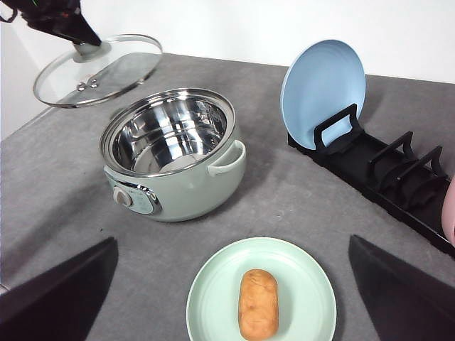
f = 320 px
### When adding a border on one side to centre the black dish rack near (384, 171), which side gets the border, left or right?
right

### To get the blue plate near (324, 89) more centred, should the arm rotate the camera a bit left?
no

